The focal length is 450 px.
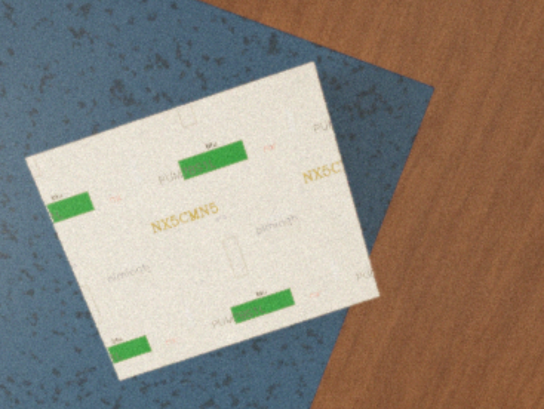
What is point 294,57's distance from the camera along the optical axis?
0.423 m

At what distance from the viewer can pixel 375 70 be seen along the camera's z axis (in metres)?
0.432

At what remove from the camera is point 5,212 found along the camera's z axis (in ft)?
1.368

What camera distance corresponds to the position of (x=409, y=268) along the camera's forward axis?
111.3 centimetres

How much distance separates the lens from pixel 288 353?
1.512ft

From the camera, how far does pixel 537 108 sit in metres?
1.089

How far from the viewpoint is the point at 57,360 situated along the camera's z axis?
44.0 cm

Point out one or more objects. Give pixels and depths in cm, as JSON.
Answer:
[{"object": "box", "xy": [209, 221], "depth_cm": 36.3}]

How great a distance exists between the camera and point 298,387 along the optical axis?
0.467 m
